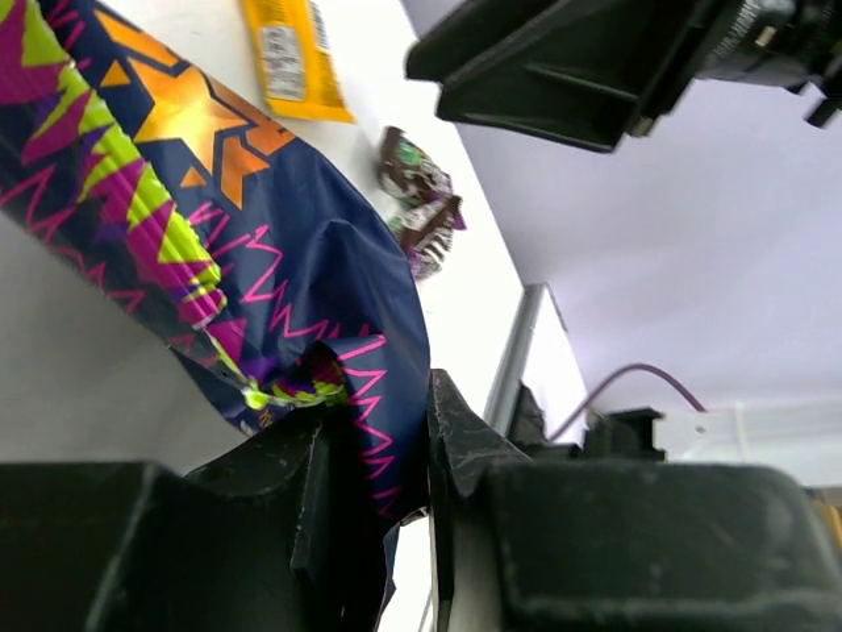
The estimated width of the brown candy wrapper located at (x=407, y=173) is 41 millimetres.
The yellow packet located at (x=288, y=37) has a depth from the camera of 304 millimetres.
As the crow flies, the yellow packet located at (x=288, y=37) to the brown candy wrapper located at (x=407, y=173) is 119 millimetres.
